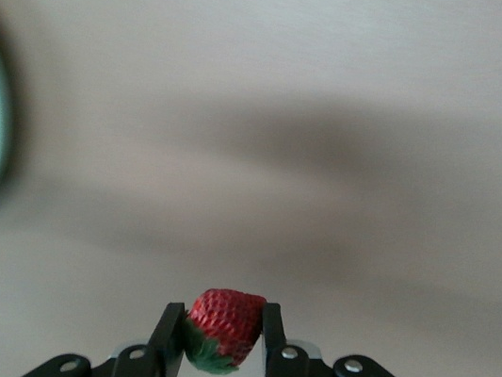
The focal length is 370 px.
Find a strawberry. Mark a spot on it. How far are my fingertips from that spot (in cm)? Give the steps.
Where the fingertips would meet: at (222, 324), depth ≈ 16.4 cm
Strawberry: at (221, 323), depth ≈ 14.2 cm
Ahead = object depth − fingertip depth = 14.2 − 16.4 = -2.2 cm
Right of the fingertips ≈ 0.1 cm
Down from the fingertips ≈ -0.9 cm
Straight-line distance = √(ahead² + right² + down²) = √((-2.2)² + 0.1² + (-0.9)²) = 2.4 cm
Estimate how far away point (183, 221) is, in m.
0.232
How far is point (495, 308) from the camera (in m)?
0.209
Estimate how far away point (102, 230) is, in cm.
24.7
